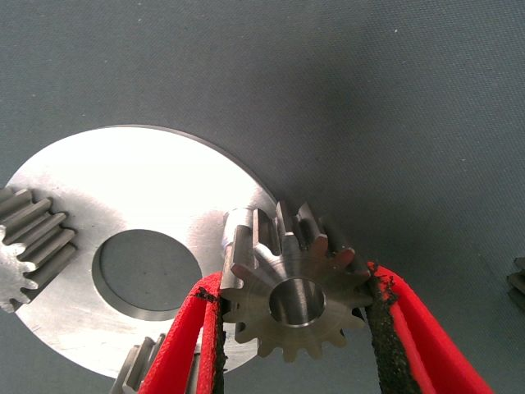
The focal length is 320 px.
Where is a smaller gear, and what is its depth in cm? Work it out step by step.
Pixel: (296, 295)
Edge pixels: (290, 361), (305, 204)
Span in pixels = √((305 - 290)² + (361 - 204)²) = 158 px
True span ≈ 4.6 cm
Depth = focal length · true span / span in pixels = 320 · 4.6 / 158 = 9.3 cm
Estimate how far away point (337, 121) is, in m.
0.126
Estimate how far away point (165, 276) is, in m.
0.150
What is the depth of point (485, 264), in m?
0.154
